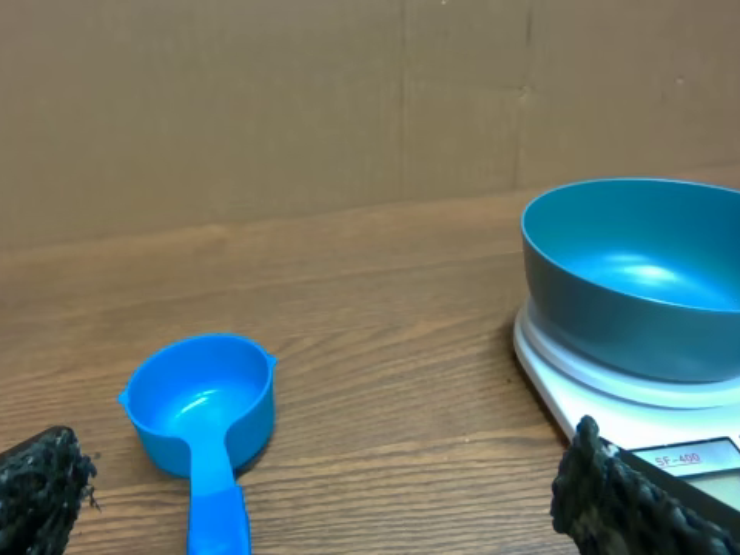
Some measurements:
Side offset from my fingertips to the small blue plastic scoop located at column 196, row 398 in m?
left 0.088 metres

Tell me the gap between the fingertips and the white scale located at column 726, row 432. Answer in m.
around 0.275 metres

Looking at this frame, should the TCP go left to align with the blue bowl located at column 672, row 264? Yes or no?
no

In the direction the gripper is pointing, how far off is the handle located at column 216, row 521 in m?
around 0.075 metres

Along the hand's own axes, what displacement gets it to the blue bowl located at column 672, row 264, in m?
right 0.244 metres, down 0.074 metres and forward 0.252 metres

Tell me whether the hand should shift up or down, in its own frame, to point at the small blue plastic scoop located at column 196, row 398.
down

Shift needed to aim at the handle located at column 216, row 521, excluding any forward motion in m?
left 0.048 metres and down 0.115 metres

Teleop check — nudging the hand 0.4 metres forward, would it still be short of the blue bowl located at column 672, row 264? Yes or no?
no

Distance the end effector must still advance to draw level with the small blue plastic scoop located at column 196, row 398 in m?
around 0.191 metres

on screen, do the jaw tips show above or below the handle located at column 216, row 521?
above

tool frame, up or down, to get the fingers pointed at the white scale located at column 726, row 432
down

